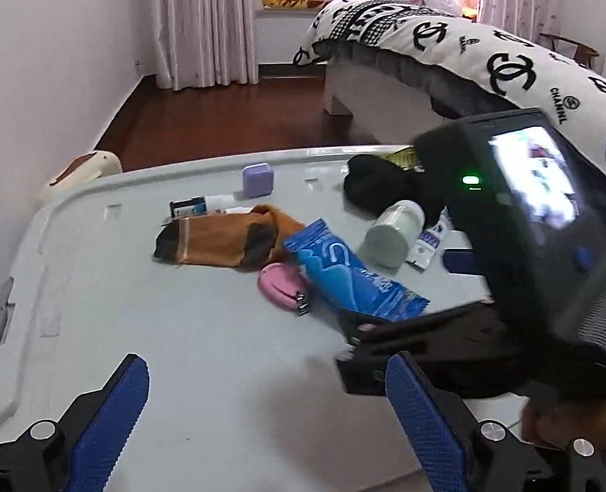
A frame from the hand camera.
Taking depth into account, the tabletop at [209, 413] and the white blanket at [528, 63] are 66.4 cm apart.
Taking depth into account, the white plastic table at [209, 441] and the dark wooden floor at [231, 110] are 171.2 cm apart.
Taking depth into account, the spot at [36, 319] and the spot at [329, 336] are 25.0 cm apart.
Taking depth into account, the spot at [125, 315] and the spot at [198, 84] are 197.6 cm apart.
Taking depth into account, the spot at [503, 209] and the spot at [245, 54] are 210.4 cm apart.
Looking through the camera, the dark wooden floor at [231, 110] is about 167.9 cm away.
